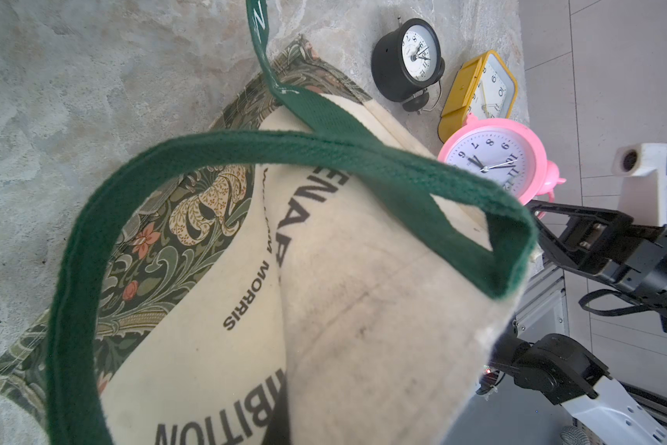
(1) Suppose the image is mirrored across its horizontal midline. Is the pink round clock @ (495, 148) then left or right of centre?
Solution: right
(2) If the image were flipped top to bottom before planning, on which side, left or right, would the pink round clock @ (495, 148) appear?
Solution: right
